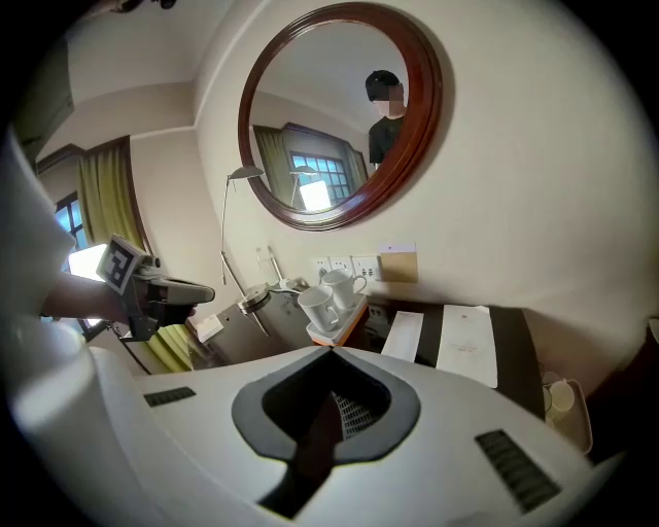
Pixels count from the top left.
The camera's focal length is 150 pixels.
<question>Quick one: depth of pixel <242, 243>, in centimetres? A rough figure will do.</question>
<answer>Roughly 100 cm from the viewpoint.</answer>
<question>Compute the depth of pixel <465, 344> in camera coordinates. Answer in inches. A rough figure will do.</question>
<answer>Its depth is about 9 in.</answer>
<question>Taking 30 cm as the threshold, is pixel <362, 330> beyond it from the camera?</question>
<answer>yes</answer>
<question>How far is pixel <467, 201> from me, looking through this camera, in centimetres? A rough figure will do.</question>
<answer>Close to 25 cm.</answer>
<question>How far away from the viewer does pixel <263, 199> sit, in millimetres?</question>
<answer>608 mm.</answer>
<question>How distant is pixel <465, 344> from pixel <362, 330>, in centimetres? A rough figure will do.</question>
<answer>Looks like 24 cm.</answer>
